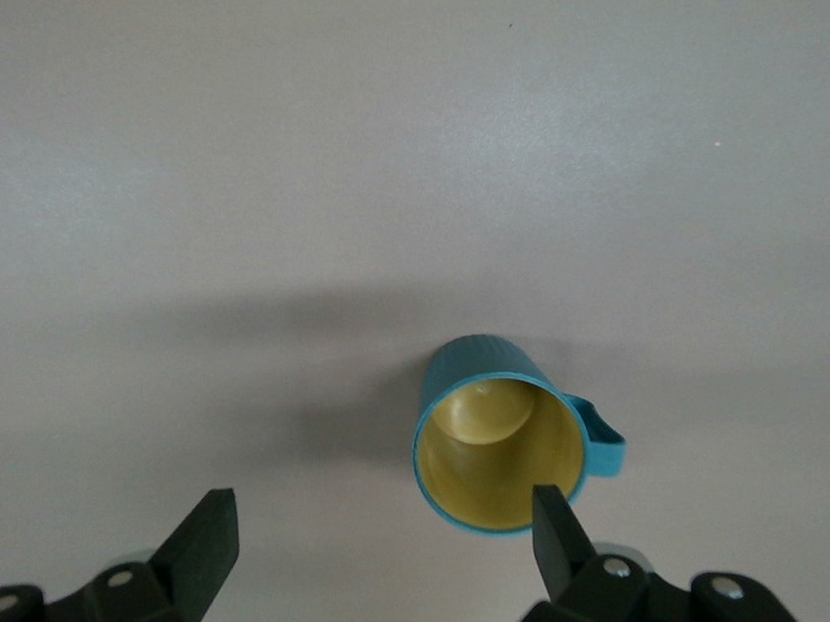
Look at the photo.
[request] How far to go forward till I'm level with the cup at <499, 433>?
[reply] Roughly 150mm ahead of the tips.
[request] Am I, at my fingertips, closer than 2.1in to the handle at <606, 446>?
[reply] No.
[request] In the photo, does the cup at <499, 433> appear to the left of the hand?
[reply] No.
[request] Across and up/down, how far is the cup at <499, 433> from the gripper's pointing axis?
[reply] It's 64mm right and 34mm down.
